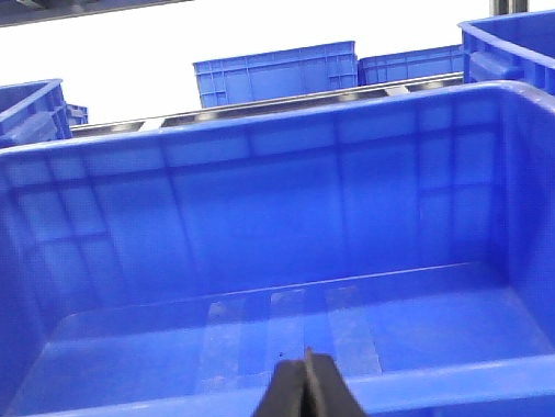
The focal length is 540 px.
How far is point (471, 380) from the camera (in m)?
0.15
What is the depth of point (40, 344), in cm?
45.0
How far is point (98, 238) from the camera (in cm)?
45.9
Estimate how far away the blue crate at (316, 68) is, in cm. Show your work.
Real span ≈ 38.9 cm
Edge pixels: (199, 85), (355, 63)
Span in pixels = √((355 - 199)² + (85 - 63)²) = 158 px
Distance = focal length · real span / span in pixels = 540 · 38.9 / 158 = 132.9 cm
